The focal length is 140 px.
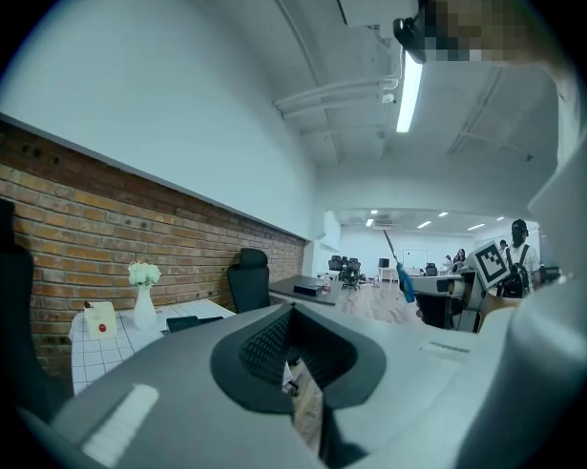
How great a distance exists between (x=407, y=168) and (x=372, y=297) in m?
3.766

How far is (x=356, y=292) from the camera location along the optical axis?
4.660 metres

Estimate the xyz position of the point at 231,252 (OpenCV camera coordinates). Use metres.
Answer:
(-0.511, 0.147, 1.129)

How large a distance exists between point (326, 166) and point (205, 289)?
3.143 m

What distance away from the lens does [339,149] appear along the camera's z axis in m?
2.561

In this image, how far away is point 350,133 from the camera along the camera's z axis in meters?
2.149

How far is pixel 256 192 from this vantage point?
118.2cm

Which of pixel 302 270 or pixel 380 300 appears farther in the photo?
pixel 380 300

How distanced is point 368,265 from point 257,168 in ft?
22.114

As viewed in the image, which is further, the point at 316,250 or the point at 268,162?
the point at 316,250

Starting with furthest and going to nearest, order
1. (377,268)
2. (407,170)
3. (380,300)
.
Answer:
(377,268) > (380,300) > (407,170)

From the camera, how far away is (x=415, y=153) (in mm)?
2292

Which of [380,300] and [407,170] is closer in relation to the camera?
[407,170]

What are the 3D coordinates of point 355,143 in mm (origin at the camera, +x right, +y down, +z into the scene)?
(1195, -1751, 2371)

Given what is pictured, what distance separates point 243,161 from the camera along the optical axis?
1014mm

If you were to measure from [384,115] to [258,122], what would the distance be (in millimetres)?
1802

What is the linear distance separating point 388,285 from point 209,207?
6907 millimetres

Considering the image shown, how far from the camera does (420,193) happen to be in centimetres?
218.8

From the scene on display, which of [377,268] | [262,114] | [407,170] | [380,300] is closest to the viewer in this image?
[262,114]

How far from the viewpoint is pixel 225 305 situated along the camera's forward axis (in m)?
1.055

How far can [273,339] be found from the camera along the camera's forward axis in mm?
81

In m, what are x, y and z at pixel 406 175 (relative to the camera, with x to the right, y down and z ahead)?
(2.250, -1.167, 2.333)

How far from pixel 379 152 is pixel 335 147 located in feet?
3.213
